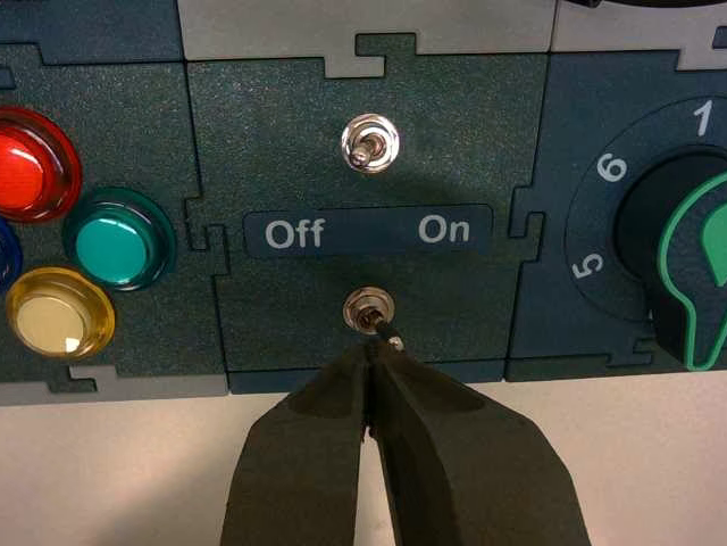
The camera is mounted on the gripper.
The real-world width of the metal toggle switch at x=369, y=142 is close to 16 mm.
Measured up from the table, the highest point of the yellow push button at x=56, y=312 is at 94 mm.
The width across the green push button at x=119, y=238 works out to 30 mm.
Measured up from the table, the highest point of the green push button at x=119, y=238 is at 94 mm.
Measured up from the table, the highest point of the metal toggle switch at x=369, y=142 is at 85 mm.
